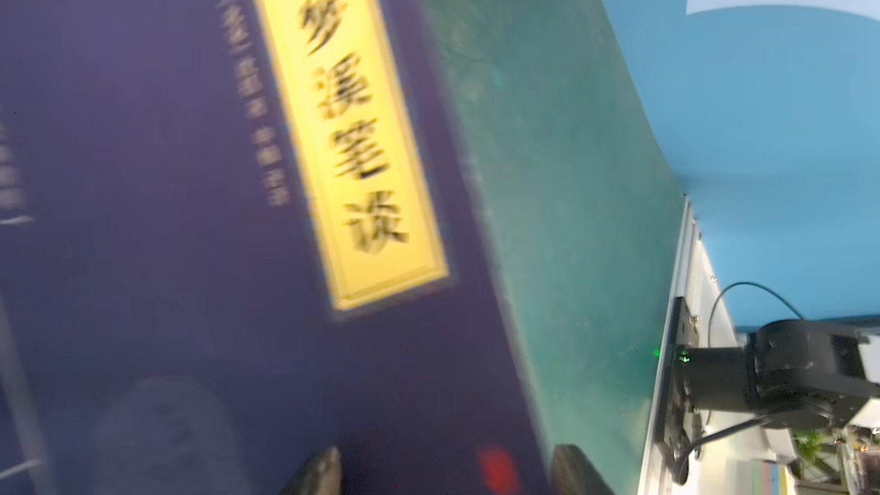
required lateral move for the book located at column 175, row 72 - left
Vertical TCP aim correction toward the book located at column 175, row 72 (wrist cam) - up
